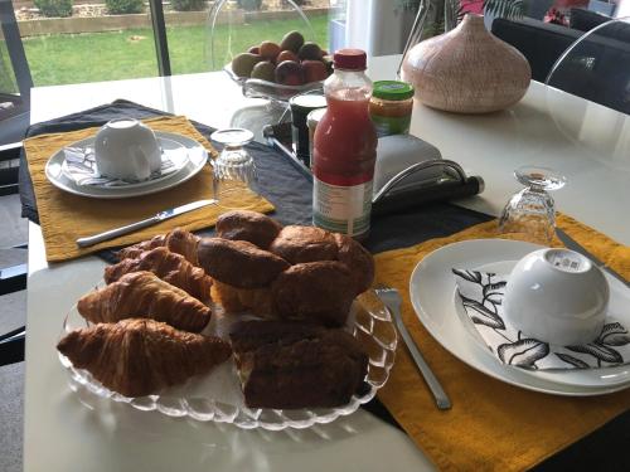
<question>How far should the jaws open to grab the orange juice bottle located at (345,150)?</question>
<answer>The breadth of the orange juice bottle located at (345,150) is about 3.2 in.</answer>
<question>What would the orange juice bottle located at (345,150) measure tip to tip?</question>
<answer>From one end to the other, the orange juice bottle located at (345,150) is roughly 9.2 in.</answer>
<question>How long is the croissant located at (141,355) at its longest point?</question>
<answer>From one end to the other, the croissant located at (141,355) is roughly 6.8 in.</answer>
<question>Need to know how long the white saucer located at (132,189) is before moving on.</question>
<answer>The length of the white saucer located at (132,189) is about 9.8 in.</answer>
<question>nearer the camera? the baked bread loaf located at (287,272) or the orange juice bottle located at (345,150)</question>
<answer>Of the two, the baked bread loaf located at (287,272) and the orange juice bottle located at (345,150), the one nearest the camera is the baked bread loaf.</answer>
